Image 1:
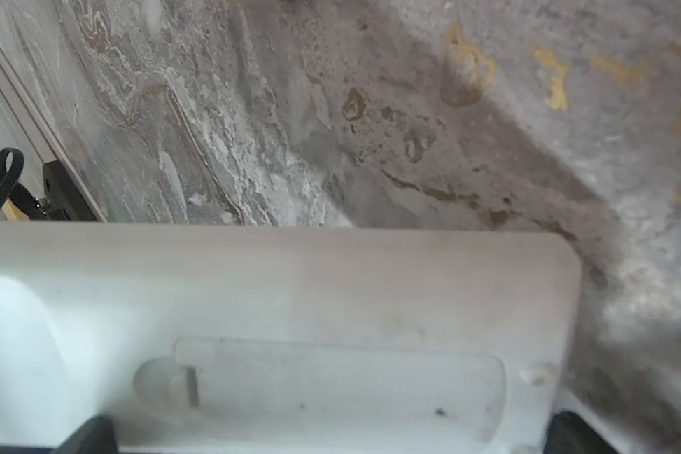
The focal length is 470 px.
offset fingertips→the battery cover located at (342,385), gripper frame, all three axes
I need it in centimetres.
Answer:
0.3 cm right, 1.8 cm up and 0.2 cm back to reach the battery cover located at (342,385).
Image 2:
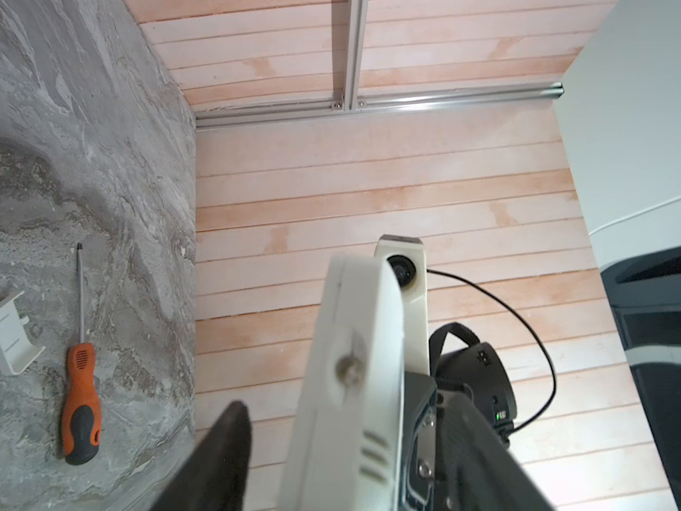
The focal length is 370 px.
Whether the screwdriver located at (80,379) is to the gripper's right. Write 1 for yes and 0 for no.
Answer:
0
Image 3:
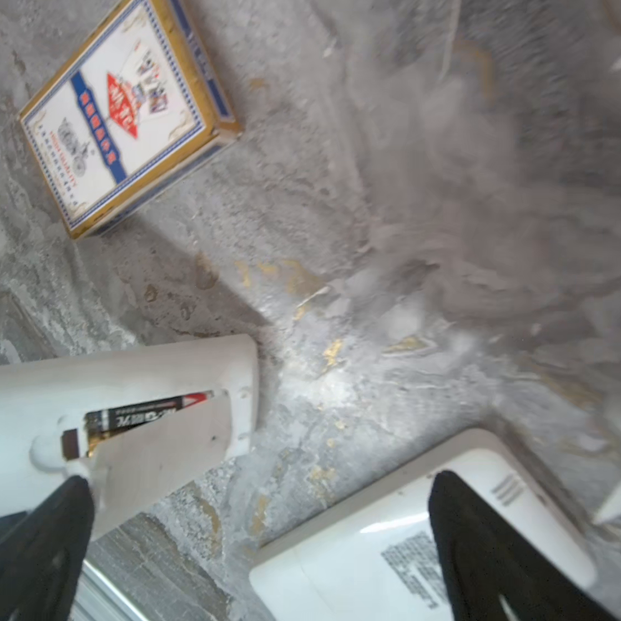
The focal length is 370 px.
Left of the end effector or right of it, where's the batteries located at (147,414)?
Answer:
Left for the batteries located at (147,414).
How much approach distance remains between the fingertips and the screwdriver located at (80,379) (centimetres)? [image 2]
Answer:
The screwdriver located at (80,379) is 19.4 cm ahead.
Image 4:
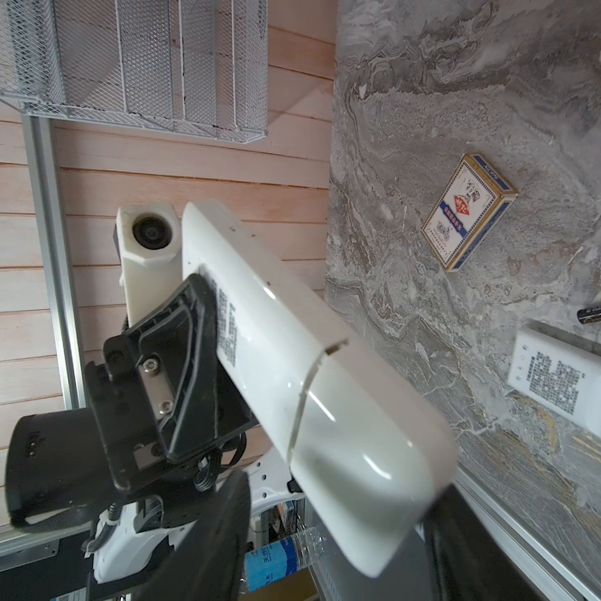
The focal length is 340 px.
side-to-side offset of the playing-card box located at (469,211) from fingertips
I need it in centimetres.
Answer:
Looks like 13.1 cm right.
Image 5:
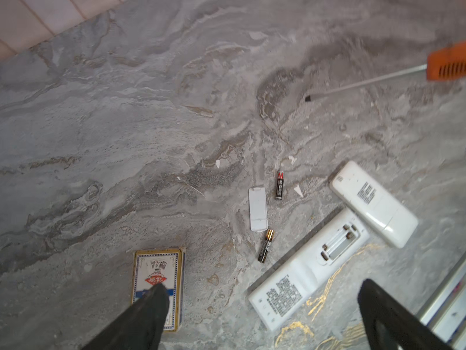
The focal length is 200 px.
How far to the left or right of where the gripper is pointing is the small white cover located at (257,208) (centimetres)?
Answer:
That's 0.4 cm left.
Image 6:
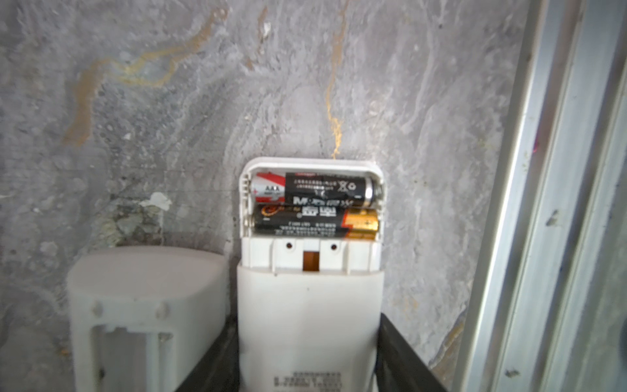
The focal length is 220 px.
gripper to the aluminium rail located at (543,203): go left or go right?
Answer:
Right for the aluminium rail located at (543,203).
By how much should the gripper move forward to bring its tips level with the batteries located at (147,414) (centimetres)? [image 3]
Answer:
That'd be 3.9 cm.
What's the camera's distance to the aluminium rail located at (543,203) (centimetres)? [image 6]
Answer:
It's 10.5 cm away.
